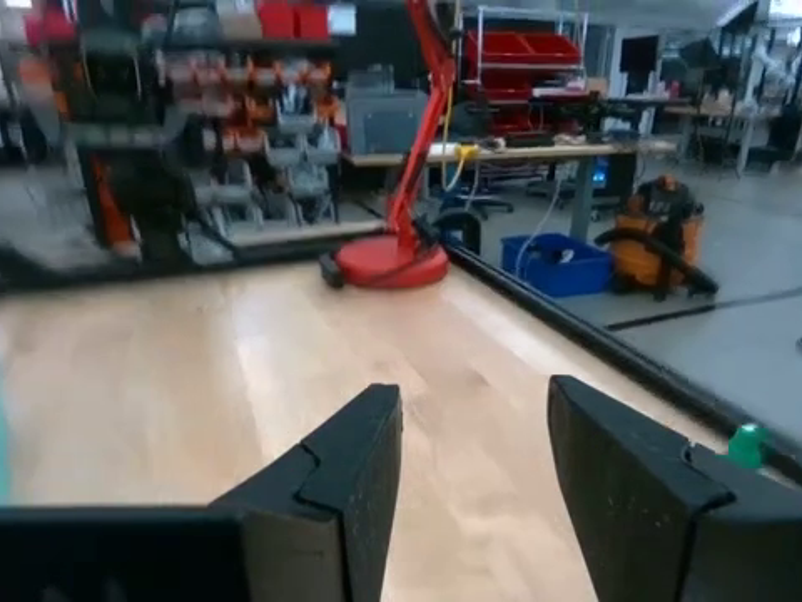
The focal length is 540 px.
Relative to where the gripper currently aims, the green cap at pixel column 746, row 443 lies 4.2 in right and 2.4 in down.
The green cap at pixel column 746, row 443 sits 7.6 in from the camera.
